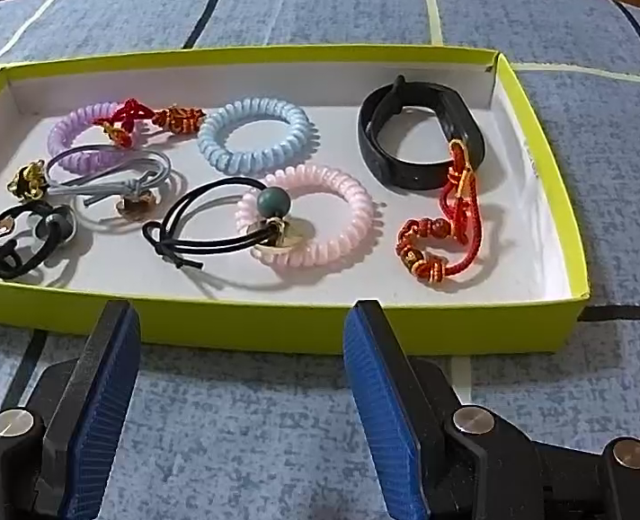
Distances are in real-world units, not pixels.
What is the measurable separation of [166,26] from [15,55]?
4.54 inches

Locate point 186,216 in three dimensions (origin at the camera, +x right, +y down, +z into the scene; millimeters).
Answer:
(-56, -18, 229)

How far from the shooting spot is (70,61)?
0.871 ft

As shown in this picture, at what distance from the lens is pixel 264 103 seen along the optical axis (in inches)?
10.55

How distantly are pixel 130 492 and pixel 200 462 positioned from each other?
0.02m

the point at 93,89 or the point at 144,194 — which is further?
the point at 93,89

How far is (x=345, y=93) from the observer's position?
0.891 ft

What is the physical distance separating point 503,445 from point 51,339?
0.17 m

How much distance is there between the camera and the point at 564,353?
18.5 centimetres

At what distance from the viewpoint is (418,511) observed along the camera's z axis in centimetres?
7.3

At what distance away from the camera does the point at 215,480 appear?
162 millimetres

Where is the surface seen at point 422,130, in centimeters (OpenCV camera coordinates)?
(5.1, -6.1, 26.1)

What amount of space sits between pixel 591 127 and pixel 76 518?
0.926 feet

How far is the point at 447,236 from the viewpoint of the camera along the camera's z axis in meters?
0.22

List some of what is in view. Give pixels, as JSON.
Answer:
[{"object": "black hair ties", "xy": [27, 244]}]

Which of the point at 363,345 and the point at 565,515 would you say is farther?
the point at 363,345

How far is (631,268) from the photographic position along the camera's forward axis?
205 millimetres

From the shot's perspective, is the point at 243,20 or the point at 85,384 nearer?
the point at 85,384
